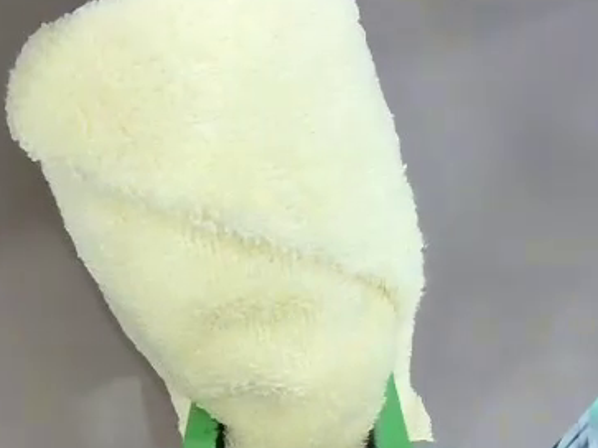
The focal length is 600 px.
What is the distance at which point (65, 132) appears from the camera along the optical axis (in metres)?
0.103

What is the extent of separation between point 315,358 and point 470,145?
0.480ft

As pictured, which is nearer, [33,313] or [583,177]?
[33,313]

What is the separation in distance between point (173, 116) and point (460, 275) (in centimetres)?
16.6

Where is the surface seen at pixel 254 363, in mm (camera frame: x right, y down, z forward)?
(-9, 27, 115)

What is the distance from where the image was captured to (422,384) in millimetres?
231

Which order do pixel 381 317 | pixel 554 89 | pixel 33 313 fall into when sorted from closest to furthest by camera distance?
pixel 381 317, pixel 33 313, pixel 554 89

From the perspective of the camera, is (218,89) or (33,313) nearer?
(218,89)

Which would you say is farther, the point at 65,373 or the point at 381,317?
the point at 65,373

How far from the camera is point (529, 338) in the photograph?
0.269m

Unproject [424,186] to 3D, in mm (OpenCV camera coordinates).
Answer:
(47, -14, 221)

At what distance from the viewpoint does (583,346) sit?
299 millimetres

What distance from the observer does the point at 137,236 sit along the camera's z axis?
0.360ft

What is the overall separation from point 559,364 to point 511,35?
0.549ft

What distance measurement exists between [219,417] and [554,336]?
218 mm

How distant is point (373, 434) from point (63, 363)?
0.089 m

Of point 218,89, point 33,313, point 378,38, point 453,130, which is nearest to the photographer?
point 218,89

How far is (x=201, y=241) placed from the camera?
110 mm

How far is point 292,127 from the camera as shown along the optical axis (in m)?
0.113

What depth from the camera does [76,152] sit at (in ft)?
0.341

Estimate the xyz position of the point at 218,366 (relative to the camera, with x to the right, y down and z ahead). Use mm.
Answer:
(-16, 28, 116)

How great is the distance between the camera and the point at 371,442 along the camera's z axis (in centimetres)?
12.2

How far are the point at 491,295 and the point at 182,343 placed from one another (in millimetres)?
170
